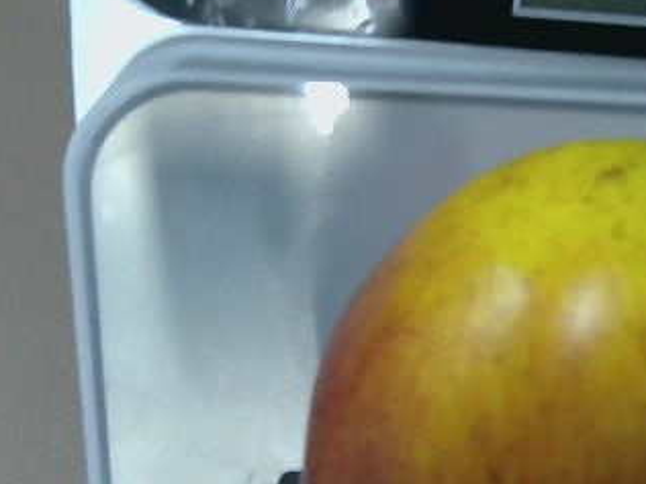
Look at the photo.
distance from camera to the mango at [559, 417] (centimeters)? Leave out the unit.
11.1
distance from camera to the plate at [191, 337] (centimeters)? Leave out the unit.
17.0
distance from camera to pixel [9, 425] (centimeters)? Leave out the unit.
21.8
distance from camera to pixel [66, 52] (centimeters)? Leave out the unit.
18.6
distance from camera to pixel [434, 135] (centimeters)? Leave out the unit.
15.2
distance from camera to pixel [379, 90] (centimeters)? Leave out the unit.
14.9
